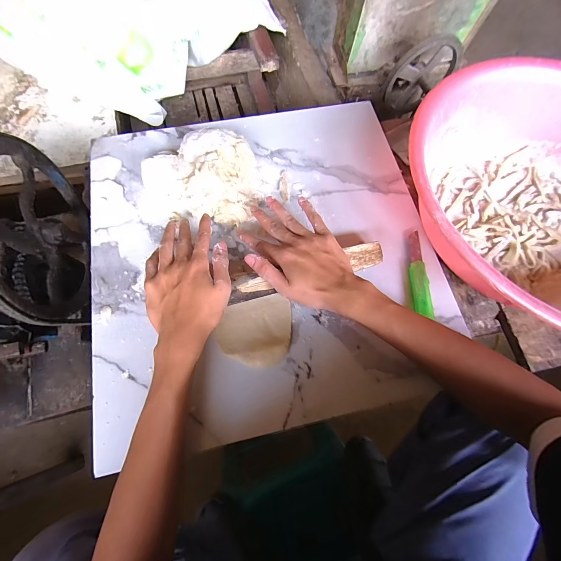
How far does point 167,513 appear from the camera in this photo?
253mm

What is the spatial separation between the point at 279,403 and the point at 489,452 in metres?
0.265

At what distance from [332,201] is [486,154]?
0.299m

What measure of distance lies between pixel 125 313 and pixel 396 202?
0.435 meters

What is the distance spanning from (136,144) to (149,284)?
0.940 feet

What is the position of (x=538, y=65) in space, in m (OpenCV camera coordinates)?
(0.385, -0.320, 0.411)

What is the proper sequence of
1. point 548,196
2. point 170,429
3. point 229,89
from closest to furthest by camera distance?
1. point 170,429
2. point 548,196
3. point 229,89

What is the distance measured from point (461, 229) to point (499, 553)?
42.1cm

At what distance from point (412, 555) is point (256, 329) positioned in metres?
0.366

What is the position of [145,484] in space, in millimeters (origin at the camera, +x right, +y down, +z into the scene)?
(-123, 186, 252)

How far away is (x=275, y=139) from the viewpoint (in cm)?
47.6

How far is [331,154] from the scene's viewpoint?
0.467m

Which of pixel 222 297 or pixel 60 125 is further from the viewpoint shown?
pixel 60 125

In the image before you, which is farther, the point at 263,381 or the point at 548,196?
the point at 548,196

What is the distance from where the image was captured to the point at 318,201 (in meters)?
0.438

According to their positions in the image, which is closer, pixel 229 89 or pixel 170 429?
pixel 170 429

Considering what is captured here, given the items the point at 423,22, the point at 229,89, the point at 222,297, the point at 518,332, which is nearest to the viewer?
the point at 222,297

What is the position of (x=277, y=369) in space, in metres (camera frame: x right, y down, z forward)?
(-0.004, 0.113, 0.353)

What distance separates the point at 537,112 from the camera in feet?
1.477

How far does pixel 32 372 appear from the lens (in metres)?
0.544

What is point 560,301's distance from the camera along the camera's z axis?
0.403 m

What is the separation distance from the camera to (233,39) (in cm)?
80.1

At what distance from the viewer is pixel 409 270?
39.8 centimetres
